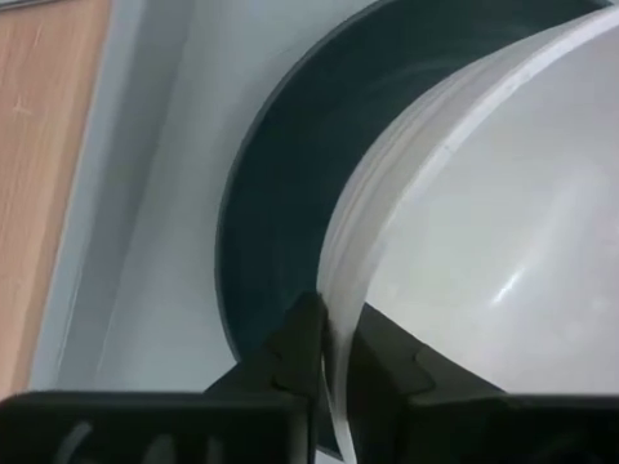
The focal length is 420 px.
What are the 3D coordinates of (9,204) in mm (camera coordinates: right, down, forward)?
(-114, -11, 152)

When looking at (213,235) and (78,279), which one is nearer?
(78,279)

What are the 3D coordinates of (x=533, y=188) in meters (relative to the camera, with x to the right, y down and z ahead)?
(0.067, -0.013, 0.129)

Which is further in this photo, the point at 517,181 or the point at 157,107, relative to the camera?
the point at 157,107

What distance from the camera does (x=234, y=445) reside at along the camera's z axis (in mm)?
36

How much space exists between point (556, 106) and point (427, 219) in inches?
1.71

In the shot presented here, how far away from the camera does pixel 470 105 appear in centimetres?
7.7

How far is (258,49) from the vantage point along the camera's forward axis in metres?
0.16

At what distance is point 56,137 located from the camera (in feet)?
0.49

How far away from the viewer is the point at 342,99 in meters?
0.16

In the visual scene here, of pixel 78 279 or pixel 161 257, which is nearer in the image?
pixel 78 279

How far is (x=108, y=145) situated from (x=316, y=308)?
0.09 m

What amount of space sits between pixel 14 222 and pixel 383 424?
0.16 metres

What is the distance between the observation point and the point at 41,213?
6.12 inches

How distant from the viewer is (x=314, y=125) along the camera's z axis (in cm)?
15.7

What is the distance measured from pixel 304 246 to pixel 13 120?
117 mm

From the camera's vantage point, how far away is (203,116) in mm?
158

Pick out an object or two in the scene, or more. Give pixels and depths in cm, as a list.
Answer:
- dark plate (272, 193): 15.9 cm
